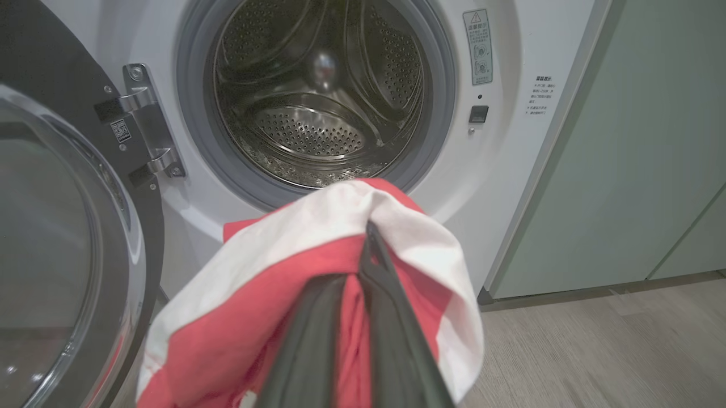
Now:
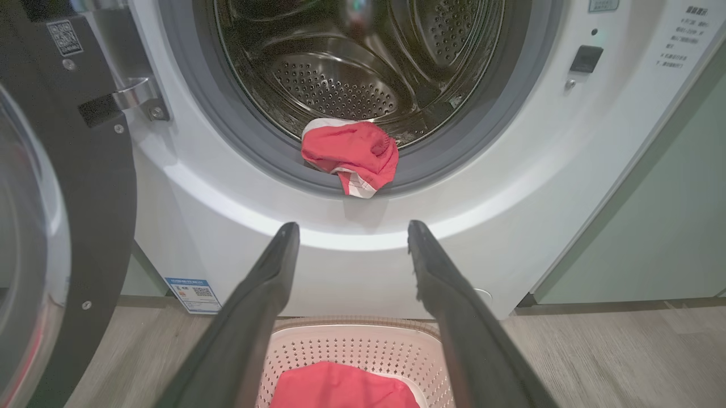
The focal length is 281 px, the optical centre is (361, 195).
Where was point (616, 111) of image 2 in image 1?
[506, 146]
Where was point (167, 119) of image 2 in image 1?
[183, 175]
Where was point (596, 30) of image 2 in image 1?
[481, 95]
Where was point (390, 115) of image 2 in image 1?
[359, 151]
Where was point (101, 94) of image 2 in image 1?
[141, 164]
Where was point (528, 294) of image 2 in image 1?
[484, 291]
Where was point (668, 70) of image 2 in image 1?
[535, 116]
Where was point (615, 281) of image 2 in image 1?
[552, 273]
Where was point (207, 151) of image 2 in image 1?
[213, 196]
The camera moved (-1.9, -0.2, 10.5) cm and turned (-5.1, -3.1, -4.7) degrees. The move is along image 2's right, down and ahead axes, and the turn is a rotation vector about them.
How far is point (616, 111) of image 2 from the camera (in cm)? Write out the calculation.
Match in image 1: (506, 146)
Lens distortion: too large to triangulate
Depth by eye ≈ 25.7 cm
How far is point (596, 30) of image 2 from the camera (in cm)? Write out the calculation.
Match in image 1: (481, 95)
Lens distortion: too large to triangulate
Depth by eye ≈ 22.9 cm
